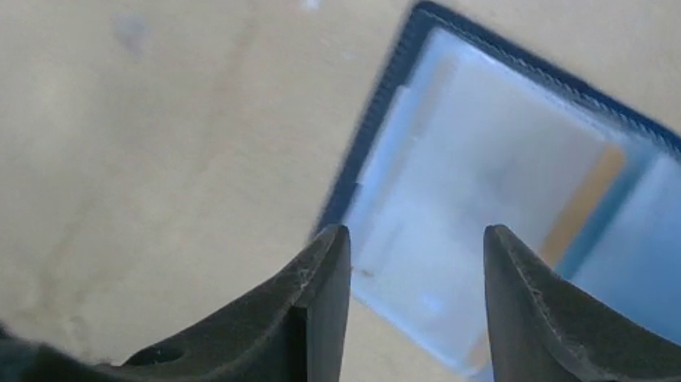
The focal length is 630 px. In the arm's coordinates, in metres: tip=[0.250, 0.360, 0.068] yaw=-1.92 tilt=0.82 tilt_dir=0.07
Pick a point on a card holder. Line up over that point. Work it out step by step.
Card holder: at (494, 143)
Where the gripper would land: (484, 198)
Offset right in the image ≈ 0.003 m
Offset up in the image ≈ 0.018 m
Image right, in the arm's axes = (cos(yaw), sin(yaw)) = (cos(-1.92), sin(-1.92)) = (-0.342, -0.940)
Image up, in the arm's axes = (-sin(yaw), cos(yaw)) = (0.940, -0.342)
Move = offset right * image right + offset up * image up = 0.003 * (-0.342, -0.940) + 0.018 * (0.940, -0.342) = (0.016, -0.009) m
New position = tip + move = (0.250, 0.360) + (0.016, -0.009) = (0.266, 0.351) m
Length of the move = sqrt(0.016^2 + (-0.009)^2) = 0.018 m
Lined up before the move (within 0.02 m)? 0.018 < 0.02, so yes
